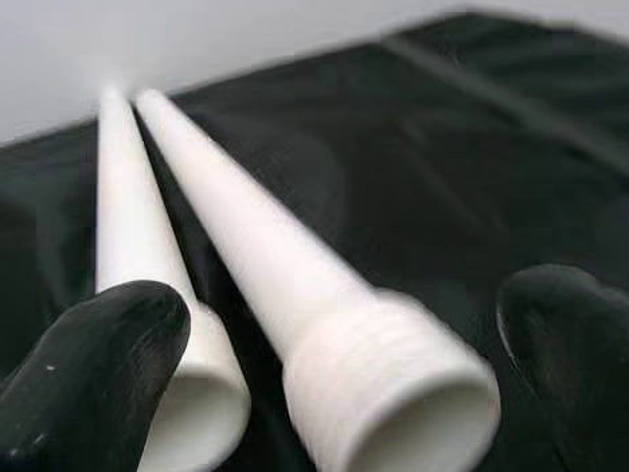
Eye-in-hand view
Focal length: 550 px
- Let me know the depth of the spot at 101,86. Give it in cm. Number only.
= 44.1
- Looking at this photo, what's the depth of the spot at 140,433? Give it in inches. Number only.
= 3.1
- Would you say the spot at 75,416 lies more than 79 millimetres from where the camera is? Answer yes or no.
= No
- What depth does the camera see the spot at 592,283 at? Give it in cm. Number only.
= 8.6
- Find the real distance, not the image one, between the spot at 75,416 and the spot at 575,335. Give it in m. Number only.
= 0.066
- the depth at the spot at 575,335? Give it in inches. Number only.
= 3.0
